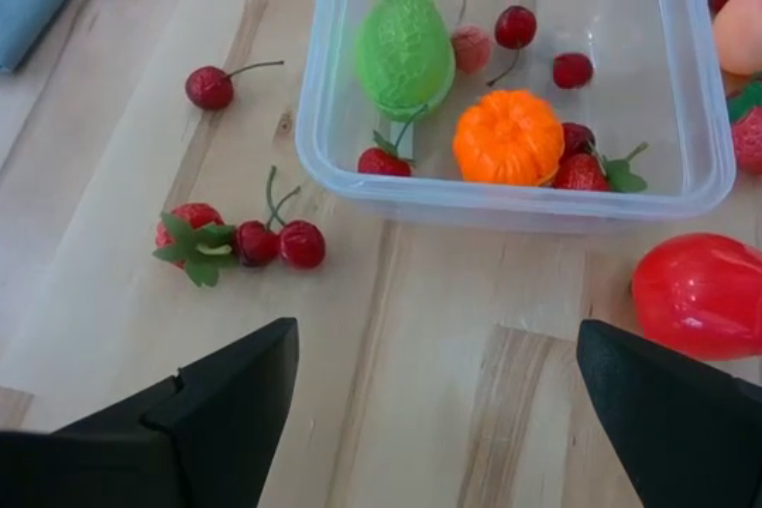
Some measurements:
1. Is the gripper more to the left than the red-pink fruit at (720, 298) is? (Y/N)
Y
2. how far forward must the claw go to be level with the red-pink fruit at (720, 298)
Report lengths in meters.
~0.065 meters
